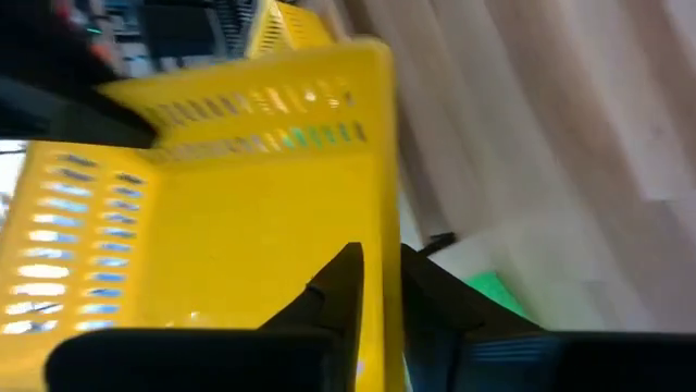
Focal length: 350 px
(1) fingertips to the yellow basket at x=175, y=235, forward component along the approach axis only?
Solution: 0.062 metres
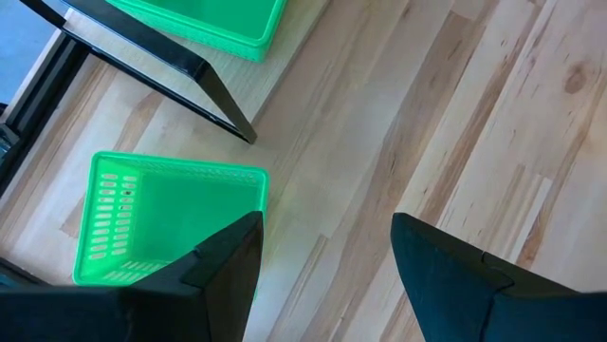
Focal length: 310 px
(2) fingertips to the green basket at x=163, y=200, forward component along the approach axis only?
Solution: 0.186 metres
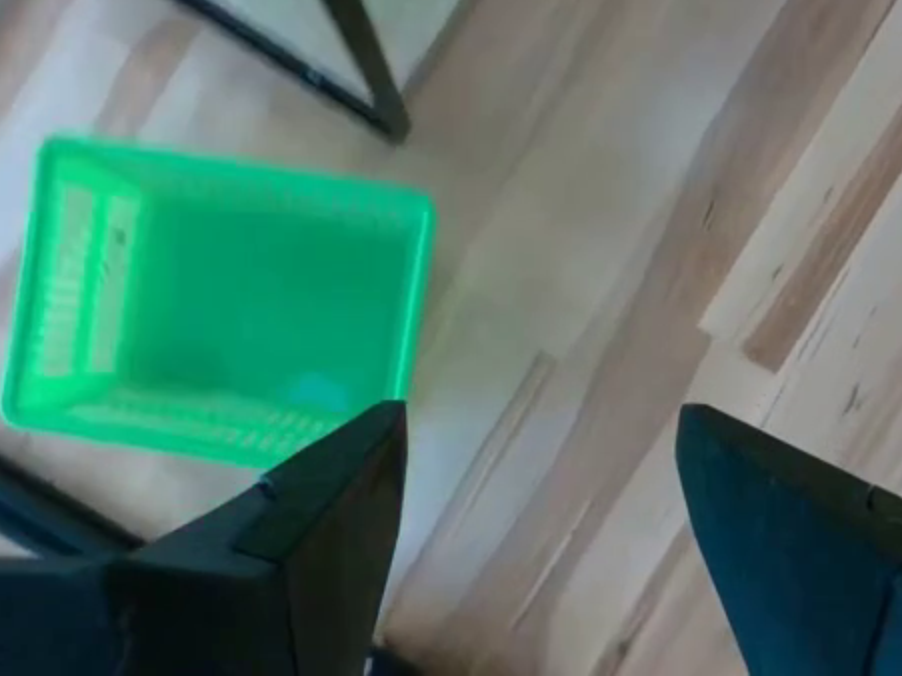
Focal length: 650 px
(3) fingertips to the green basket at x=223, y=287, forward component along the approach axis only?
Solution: 0.189 metres
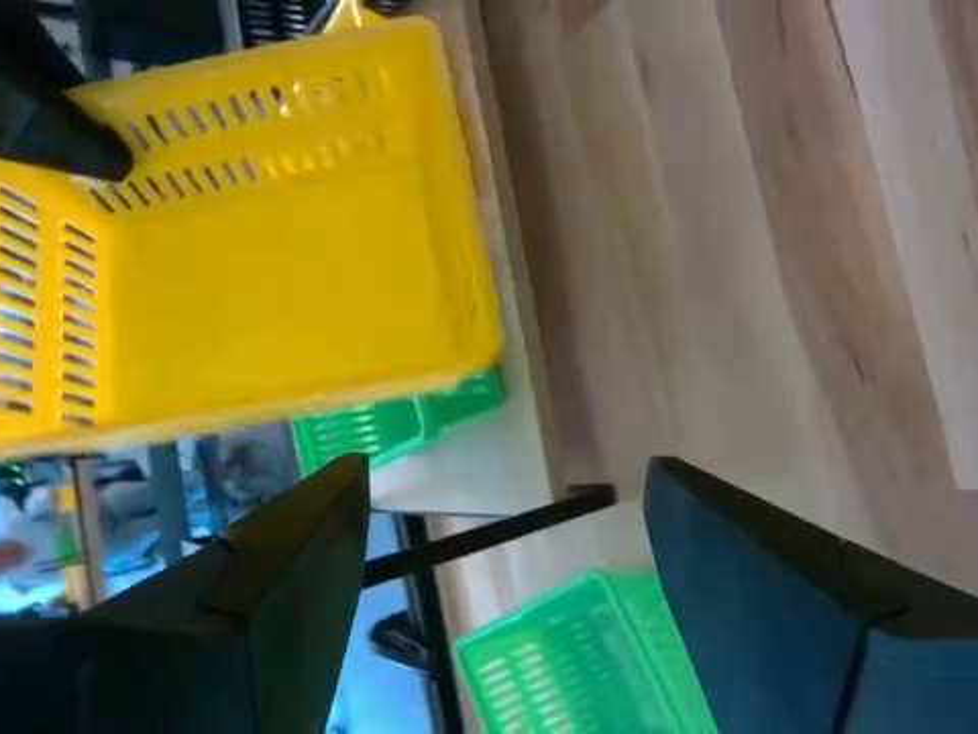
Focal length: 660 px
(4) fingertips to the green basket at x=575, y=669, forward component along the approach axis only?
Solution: 0.216 metres
